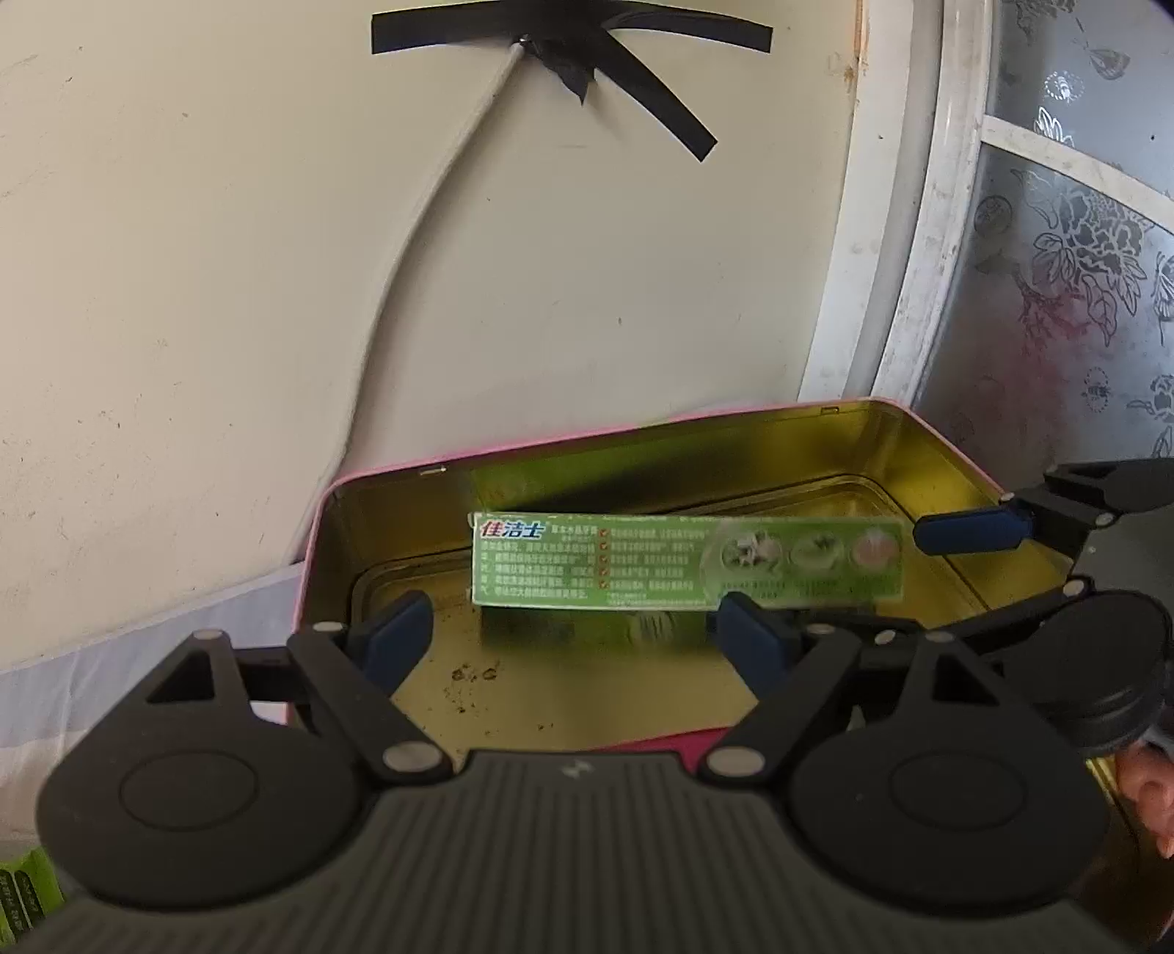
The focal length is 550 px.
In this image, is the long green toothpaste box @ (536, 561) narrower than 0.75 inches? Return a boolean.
false
